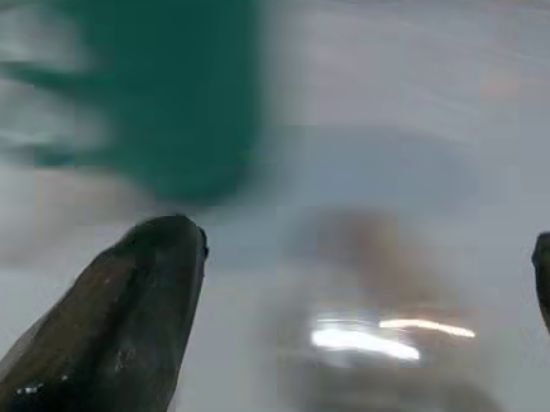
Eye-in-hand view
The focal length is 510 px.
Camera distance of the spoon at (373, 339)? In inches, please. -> It's roughly 5.5 in from the lens.
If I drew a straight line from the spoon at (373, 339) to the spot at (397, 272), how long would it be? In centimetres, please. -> Somewhere around 2.8 cm.
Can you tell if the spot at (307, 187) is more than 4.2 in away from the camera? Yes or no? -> yes
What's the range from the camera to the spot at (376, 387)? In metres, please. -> 0.128 m, roughly.
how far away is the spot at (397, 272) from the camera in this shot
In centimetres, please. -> I'd say 16.0 cm.
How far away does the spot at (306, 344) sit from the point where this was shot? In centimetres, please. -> Maybe 13.8 cm.
